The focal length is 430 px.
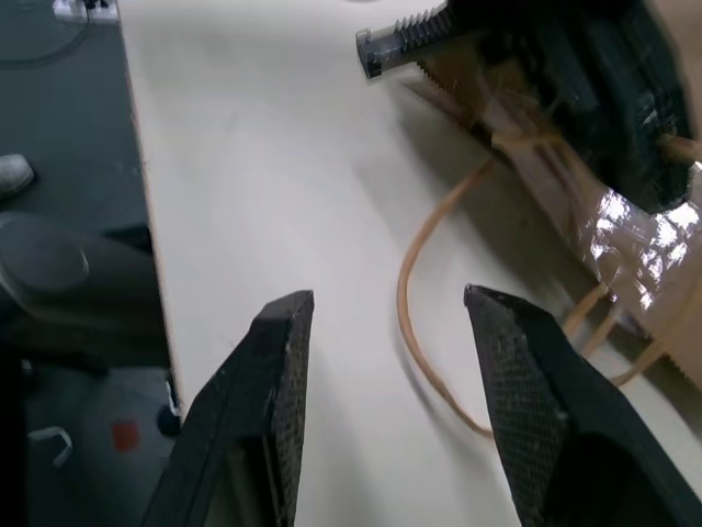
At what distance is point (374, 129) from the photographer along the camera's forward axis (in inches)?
8.39

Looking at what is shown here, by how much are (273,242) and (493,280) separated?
0.091 metres

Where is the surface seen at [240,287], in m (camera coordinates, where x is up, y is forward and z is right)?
(-0.009, 0.163, -0.040)

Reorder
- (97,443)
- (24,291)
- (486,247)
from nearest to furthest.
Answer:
(486,247)
(24,291)
(97,443)

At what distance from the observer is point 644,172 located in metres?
0.109

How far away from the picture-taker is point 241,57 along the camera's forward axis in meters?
0.229

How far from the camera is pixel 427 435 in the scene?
142 millimetres

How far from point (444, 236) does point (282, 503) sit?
139mm

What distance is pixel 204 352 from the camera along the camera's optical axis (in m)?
0.148

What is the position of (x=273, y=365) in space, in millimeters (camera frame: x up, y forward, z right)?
(-16, 69, -12)

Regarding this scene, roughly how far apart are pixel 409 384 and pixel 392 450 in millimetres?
23

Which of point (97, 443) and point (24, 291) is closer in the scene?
point (24, 291)

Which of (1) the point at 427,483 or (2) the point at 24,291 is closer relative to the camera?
(1) the point at 427,483

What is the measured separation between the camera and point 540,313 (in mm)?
79

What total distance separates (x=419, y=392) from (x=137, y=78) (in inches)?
7.80

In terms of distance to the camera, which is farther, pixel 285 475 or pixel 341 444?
pixel 341 444

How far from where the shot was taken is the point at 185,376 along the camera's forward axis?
14.4 centimetres

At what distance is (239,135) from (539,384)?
0.176m

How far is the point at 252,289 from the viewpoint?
0.163m

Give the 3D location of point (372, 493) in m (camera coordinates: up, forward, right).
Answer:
(-0.070, 0.130, 0.008)

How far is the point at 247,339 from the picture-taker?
7.6 cm

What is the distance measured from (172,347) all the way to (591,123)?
14.6 centimetres

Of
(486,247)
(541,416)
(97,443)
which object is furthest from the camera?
(97,443)
